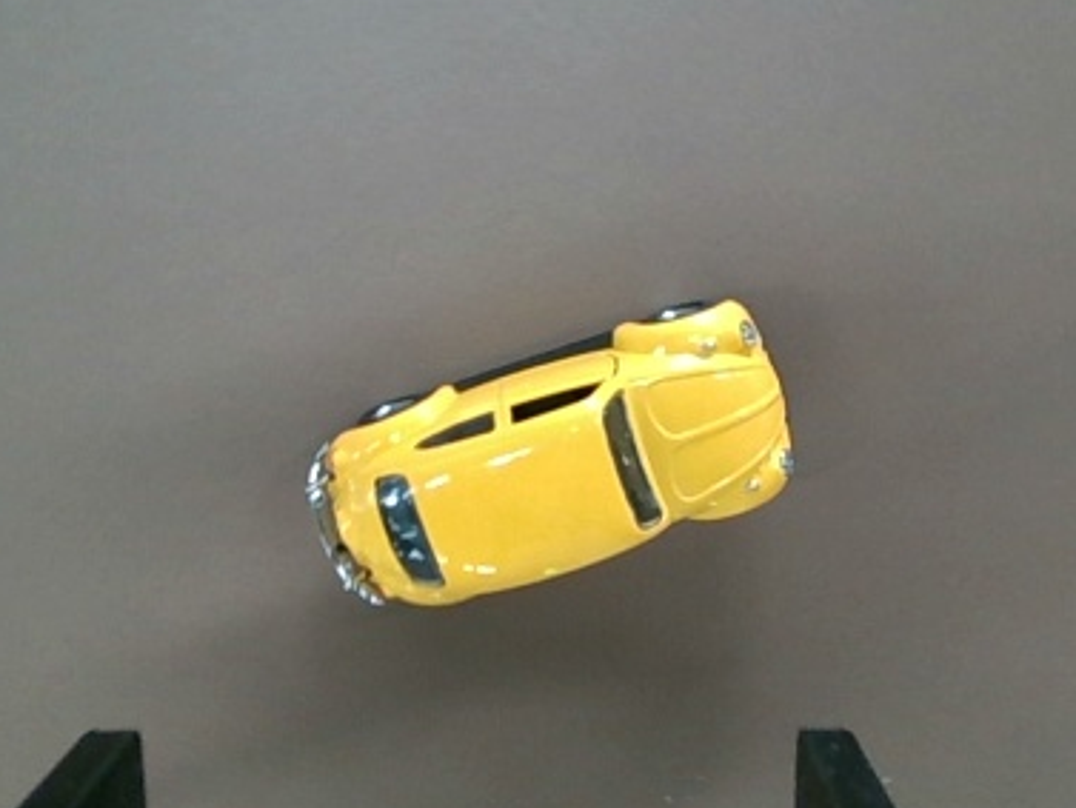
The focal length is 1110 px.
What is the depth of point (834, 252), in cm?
25.7
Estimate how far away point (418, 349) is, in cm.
25.9
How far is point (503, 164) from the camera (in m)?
0.252
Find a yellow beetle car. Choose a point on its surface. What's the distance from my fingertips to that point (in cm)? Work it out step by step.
Where the fingertips would meet: at (473, 750), depth ≈ 16.4 cm
Yellow beetle car: at (538, 469), depth ≈ 23.1 cm
Forward = object depth − fingertip depth = 23.1 − 16.4 = 6.7 cm
Right of the fingertips ≈ 0.9 cm
Down from the fingertips ≈ -3.4 cm
Distance = √(forward² + right² + down²) = √(6.7² + 0.9² + (-3.4)²) = 7.6 cm
